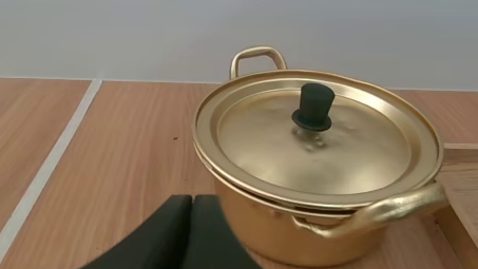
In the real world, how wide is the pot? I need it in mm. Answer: The pot: about 160 millimeters.
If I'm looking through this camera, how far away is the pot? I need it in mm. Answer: Somewhere near 259 millimeters.
